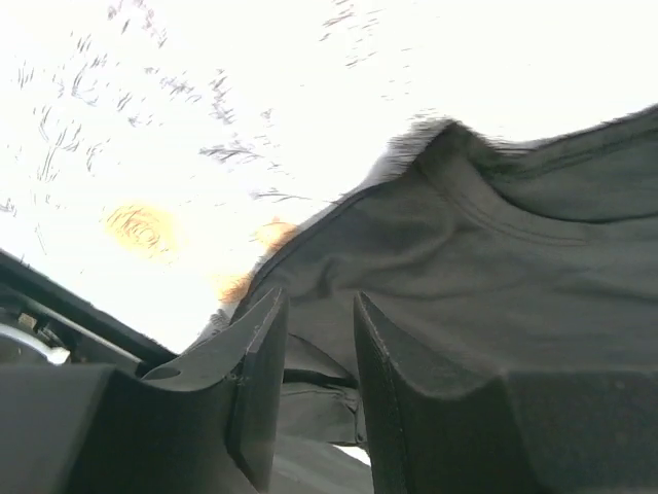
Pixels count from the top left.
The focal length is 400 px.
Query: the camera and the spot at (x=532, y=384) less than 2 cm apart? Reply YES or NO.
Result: NO
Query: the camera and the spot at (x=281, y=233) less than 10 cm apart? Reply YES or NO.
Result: NO
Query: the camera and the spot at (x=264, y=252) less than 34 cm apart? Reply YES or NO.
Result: YES
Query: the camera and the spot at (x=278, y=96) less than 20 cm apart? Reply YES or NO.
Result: YES
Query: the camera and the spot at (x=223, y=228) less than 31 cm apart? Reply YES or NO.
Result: YES
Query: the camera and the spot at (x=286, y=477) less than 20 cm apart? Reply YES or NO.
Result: NO
